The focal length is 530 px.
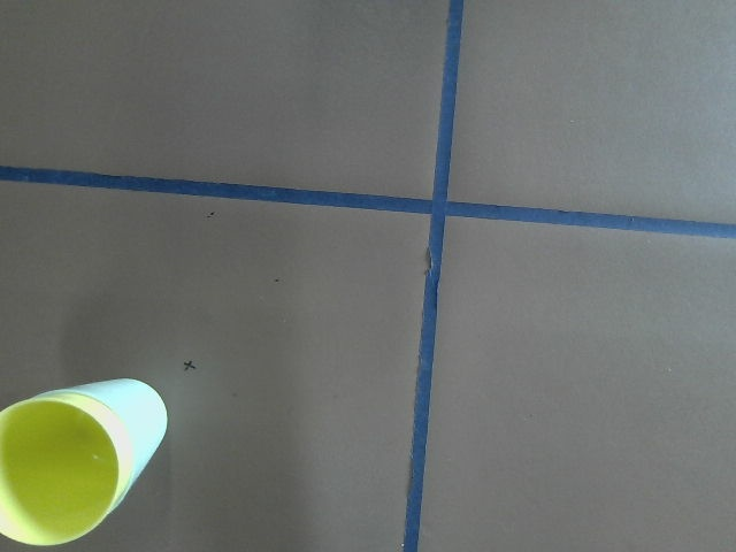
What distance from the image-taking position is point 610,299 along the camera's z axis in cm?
37.9

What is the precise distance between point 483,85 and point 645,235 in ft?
0.516

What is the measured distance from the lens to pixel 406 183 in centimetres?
37.3

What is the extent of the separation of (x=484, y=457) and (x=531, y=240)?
15.7 centimetres

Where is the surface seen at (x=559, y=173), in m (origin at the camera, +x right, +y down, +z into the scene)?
(0.135, -0.072, 0.377)

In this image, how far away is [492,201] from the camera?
37.5cm

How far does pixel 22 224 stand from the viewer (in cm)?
36.5

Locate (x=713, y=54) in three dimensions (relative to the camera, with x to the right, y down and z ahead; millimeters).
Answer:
(247, -158, 380)

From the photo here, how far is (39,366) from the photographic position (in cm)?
36.6

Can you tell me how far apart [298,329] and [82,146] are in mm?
195

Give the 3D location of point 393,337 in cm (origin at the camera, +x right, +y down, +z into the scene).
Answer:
(1.7, 4.5, 37.4)

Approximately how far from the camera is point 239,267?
1.214 ft

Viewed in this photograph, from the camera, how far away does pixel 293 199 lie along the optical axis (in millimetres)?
371

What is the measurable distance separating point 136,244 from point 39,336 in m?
0.092

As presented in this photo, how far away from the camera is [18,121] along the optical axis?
0.364 metres

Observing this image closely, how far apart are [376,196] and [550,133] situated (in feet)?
0.429

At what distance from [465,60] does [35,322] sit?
35.0cm

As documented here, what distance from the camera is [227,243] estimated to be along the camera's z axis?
1.212 ft
